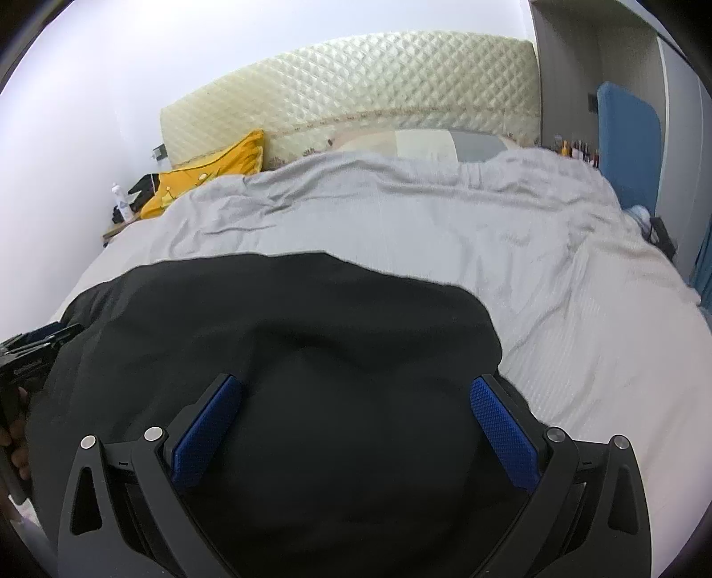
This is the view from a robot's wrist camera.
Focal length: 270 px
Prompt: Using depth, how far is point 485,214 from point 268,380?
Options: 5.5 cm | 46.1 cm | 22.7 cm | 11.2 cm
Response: 46.1 cm

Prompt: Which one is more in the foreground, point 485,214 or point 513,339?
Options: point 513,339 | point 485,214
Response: point 513,339

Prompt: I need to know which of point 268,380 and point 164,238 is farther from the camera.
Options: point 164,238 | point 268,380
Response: point 164,238

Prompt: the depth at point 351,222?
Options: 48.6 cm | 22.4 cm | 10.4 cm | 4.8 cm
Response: 48.6 cm

